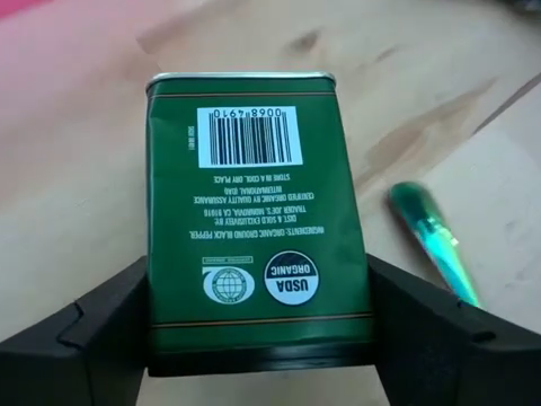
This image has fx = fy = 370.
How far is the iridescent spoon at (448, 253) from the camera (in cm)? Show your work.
Real size ≈ 5.0 cm
Edges: (399, 183), (476, 293)
Apparent size = sqrt((476 - 399)^2 + (293 - 183)^2) = 134 px
Depth = focal length * real size / apparent size = 370 * 5.0 / 134 = 13.8 cm
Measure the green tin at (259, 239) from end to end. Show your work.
Real size ≈ 7.4 cm
Edges: (257, 73), (261, 355)
Apparent size = sqrt((261 - 257)^2 + (355 - 73)^2) = 282 px
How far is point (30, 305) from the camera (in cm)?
12.7
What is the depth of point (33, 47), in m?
0.16
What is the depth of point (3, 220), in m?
0.14
